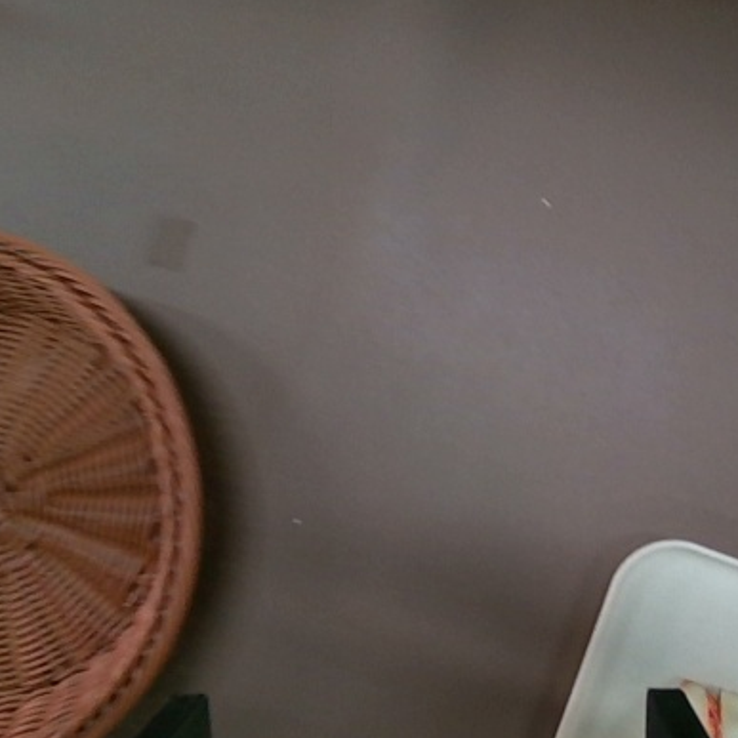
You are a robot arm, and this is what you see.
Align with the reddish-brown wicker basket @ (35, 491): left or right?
left
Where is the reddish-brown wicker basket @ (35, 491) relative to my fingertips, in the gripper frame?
left: 23.5 cm, down: 2.3 cm, forward: 24.9 cm
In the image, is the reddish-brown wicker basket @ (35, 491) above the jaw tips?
yes
